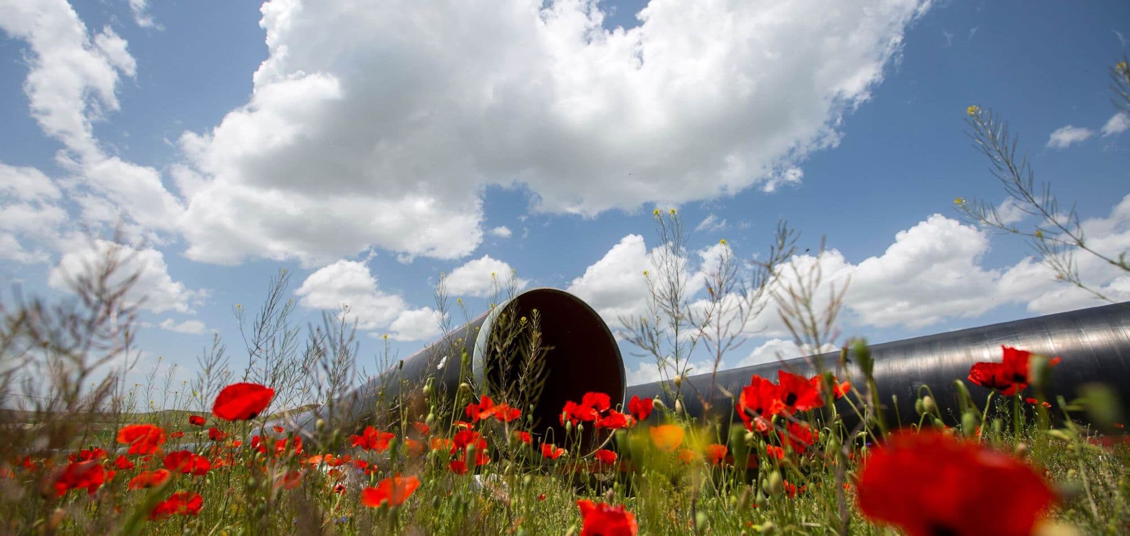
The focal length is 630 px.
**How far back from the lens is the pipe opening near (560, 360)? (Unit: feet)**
17.4 ft

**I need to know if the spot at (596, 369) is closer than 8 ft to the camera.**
no

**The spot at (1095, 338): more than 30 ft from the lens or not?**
no

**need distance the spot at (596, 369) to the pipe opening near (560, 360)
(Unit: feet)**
1.4 ft

